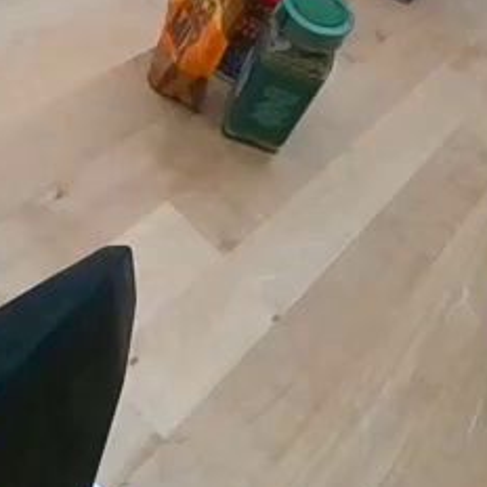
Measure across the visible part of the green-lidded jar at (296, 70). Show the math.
Real size ≈ 4.2 cm
Edges: (255, 49), (320, 83)
Size in pixels = √((320 − 255)² + (83 − 49)²) = 73 px
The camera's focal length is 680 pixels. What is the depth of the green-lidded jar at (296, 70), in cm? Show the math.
Depth = focal length × real size / size in pixels = 680 × 4.2 / 73 = 39.1 cm
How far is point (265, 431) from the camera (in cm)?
33.7
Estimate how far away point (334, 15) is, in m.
0.38
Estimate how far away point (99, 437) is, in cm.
9.1
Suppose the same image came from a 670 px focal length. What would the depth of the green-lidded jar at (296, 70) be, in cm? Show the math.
Depth = focal length × real size / size in pixels = 670 × 4.2 / 73 = 38.5 cm
